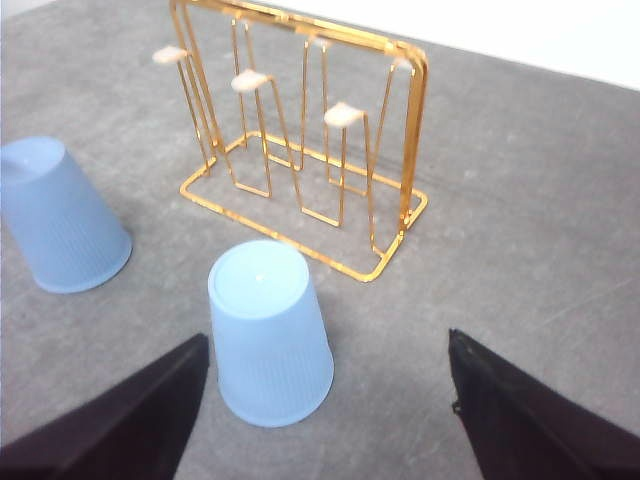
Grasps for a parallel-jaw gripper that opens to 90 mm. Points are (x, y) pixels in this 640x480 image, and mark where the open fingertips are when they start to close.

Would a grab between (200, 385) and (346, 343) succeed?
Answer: No

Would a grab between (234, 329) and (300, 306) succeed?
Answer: No

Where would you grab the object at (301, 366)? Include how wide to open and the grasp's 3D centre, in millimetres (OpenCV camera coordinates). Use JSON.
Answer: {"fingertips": [[196, 336], [334, 305]], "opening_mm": 82, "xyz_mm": [-36, 48, 267]}

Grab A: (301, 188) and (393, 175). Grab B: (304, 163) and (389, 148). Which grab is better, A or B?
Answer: B

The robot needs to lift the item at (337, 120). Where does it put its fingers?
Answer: [[321, 130], [382, 156]]

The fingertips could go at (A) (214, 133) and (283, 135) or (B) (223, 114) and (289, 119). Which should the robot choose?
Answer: B

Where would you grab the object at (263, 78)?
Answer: [[220, 103], [300, 115]]

